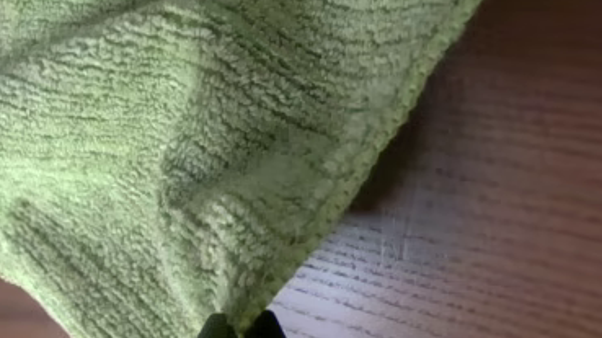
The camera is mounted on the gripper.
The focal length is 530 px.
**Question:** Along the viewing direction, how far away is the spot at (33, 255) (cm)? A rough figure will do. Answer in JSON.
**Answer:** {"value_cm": 18}

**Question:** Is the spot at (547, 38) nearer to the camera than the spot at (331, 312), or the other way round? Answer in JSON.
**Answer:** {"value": "spot at (547, 38)"}

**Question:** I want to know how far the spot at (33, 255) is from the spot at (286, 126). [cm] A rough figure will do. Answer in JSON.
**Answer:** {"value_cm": 11}

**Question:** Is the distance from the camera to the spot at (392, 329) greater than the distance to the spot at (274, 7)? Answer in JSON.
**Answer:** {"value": true}

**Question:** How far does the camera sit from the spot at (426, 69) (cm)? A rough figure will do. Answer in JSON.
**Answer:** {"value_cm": 13}

